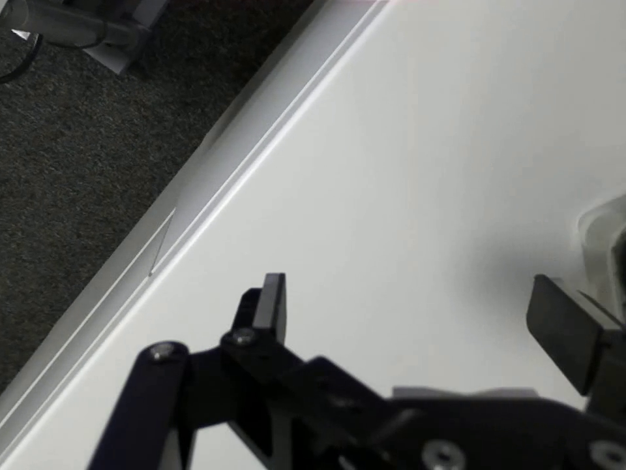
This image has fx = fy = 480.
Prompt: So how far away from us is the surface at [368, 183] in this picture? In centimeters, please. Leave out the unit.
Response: 31.4

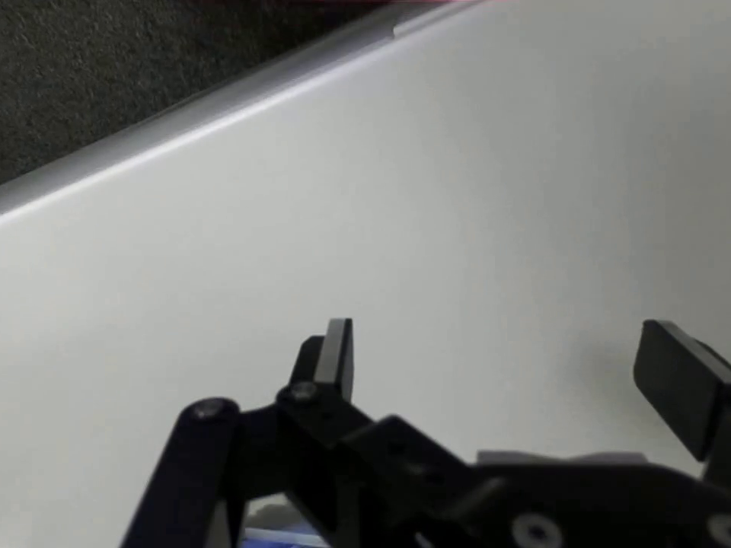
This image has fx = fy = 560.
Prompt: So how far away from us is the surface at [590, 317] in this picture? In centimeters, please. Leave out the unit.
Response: 29.3

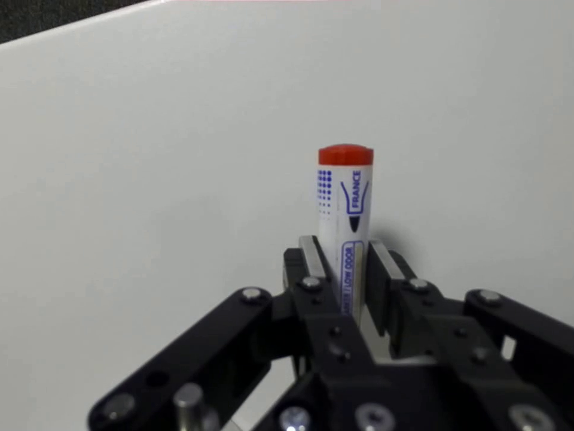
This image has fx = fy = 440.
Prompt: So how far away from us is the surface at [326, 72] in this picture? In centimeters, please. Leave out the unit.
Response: 20.1

